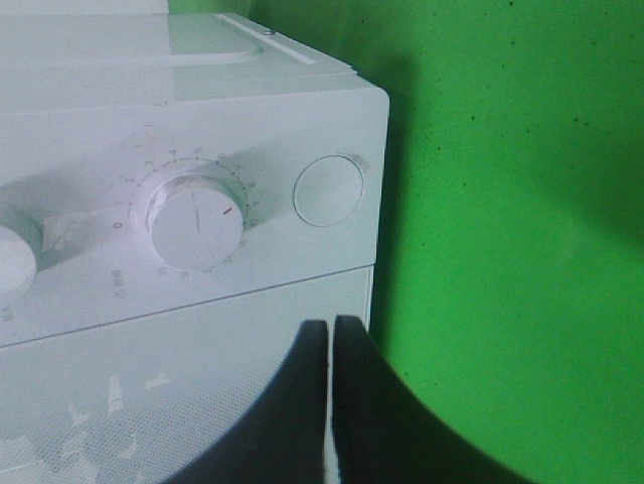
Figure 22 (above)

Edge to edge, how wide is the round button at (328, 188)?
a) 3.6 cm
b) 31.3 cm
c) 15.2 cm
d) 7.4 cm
a
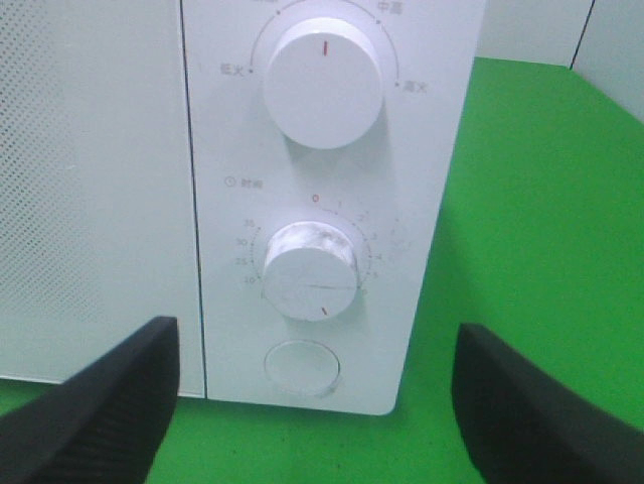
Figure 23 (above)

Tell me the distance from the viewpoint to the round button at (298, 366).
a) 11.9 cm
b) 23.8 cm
b
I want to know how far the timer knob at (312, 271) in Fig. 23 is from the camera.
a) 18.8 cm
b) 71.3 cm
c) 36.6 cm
a
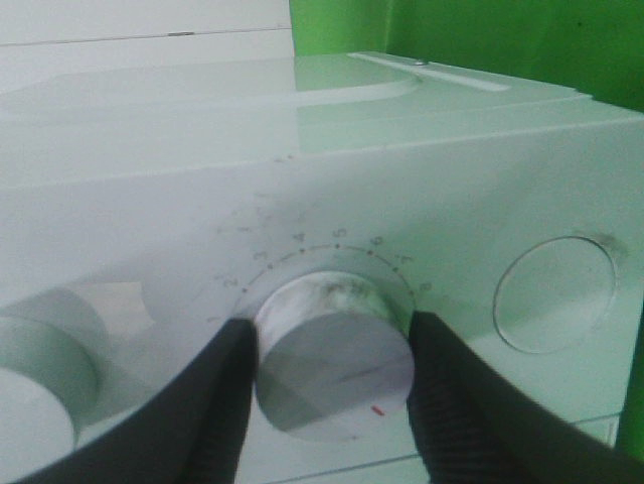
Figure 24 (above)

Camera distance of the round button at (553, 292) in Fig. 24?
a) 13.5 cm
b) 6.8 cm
a
